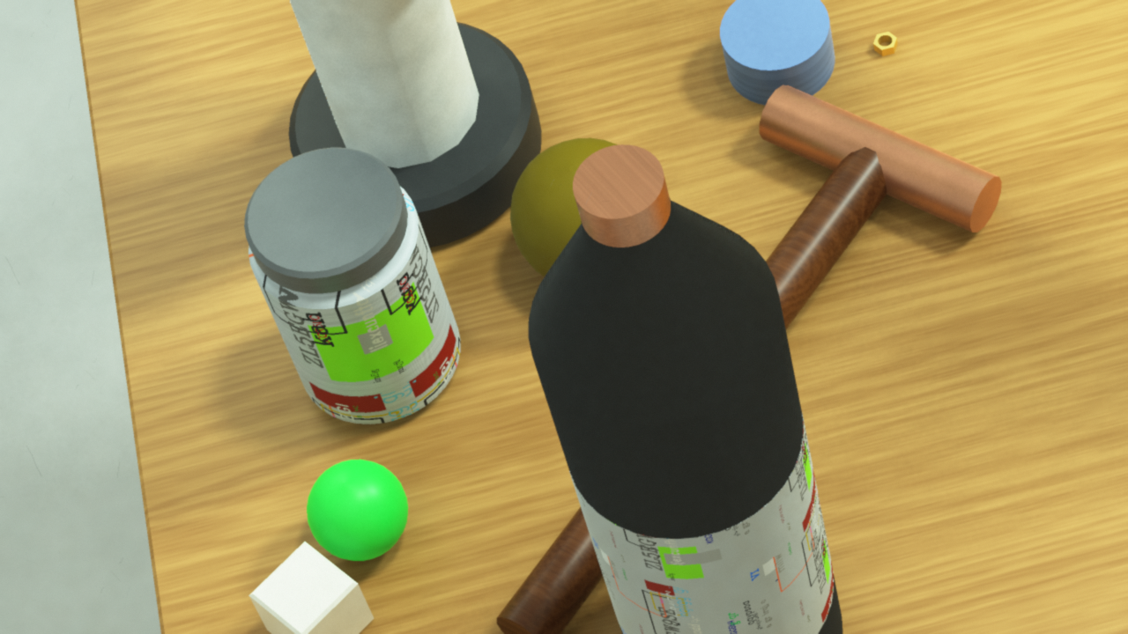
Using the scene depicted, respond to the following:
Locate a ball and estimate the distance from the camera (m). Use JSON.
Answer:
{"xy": [357, 510], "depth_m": 1.235}

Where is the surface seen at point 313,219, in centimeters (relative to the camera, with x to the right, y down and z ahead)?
(-10.3, -4.0, 122.8)

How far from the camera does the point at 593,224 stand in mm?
964

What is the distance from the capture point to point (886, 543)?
48.37 inches

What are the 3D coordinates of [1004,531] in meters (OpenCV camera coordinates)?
(0.181, 0.088, 1.222)

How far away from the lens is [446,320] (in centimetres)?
128.8

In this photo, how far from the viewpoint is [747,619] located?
3.675 ft

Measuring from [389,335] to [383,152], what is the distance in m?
0.12

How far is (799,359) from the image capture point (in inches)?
50.66

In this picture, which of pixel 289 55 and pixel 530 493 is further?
pixel 289 55

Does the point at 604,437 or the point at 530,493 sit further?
the point at 530,493

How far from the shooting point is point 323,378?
1275 millimetres

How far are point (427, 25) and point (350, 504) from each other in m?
0.21

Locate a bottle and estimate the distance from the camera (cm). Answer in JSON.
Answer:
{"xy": [680, 414], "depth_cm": 100.2}

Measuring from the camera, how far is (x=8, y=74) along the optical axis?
2.67 meters

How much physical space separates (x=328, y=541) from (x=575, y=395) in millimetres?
263

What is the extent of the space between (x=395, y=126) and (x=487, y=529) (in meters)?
0.19

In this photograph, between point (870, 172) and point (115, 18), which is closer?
point (870, 172)

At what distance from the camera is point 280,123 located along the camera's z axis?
55.59 inches
